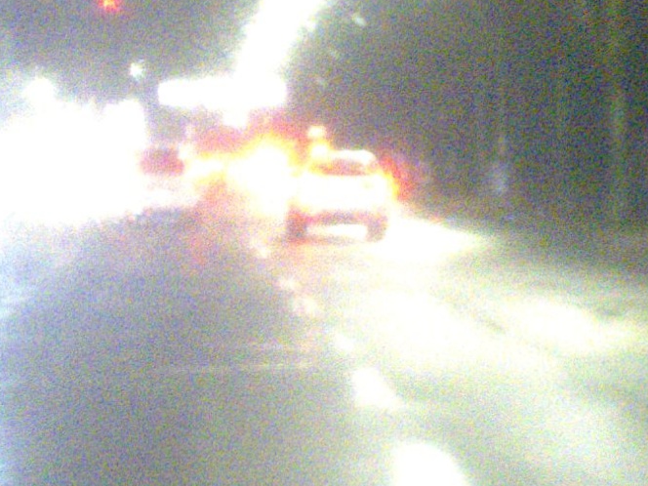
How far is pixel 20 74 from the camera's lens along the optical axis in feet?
138

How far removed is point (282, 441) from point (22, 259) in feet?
79.2

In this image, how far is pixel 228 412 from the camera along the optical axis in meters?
20.0

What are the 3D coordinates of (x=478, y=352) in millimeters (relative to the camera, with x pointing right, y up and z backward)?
(1163, -825, -25232)

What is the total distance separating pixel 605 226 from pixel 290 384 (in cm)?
4352

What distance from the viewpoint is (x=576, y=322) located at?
98.1 feet

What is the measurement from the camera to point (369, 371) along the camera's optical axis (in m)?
23.4

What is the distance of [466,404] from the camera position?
2080cm

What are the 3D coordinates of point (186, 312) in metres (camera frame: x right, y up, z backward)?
(-1.73, -0.87, -42.23)

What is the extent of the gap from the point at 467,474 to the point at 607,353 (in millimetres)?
8706

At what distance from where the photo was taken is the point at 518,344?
27.0 m

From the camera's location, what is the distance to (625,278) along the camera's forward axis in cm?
5331

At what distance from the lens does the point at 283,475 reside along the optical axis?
53.9 feet

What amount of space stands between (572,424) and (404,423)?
3.21 ft

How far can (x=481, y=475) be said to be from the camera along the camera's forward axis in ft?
52.8

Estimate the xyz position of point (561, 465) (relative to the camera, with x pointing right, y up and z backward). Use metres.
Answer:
(1.19, -1.10, -16.74)
